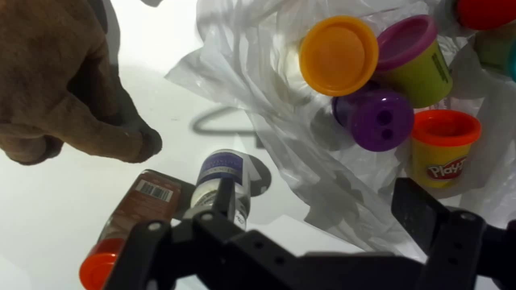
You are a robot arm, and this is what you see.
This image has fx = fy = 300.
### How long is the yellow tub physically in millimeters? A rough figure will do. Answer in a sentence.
The real-world length of the yellow tub comes to approximately 67 mm.

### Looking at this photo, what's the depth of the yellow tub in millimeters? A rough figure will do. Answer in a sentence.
In this image, the depth of the yellow tub is roughly 232 mm.

